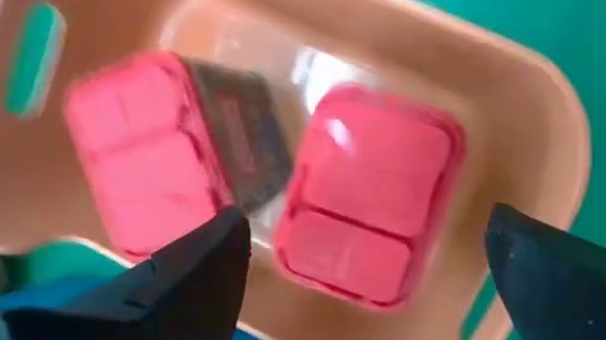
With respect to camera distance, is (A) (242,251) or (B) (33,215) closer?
(A) (242,251)

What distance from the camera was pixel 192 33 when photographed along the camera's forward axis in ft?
0.708

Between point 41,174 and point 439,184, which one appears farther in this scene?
point 41,174

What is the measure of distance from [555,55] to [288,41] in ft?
0.411

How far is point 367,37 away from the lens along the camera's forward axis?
0.535 ft

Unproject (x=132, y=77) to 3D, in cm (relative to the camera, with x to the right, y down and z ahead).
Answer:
(-5.4, -3.0, 13.5)

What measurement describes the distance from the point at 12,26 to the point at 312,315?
17.2 centimetres

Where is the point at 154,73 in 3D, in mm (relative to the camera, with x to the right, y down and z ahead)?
(-47, -31, 133)

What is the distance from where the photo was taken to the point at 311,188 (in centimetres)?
12.4

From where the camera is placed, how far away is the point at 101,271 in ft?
0.828

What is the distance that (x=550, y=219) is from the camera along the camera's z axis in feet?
0.386

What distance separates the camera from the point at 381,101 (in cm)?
11.7

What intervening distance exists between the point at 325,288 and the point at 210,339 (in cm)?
5.2

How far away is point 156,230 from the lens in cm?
14.0

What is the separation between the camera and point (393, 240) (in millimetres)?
121

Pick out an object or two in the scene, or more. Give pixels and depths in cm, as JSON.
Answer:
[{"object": "salmon tray", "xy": [517, 100], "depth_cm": 14.2}]

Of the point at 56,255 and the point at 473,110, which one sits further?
the point at 56,255
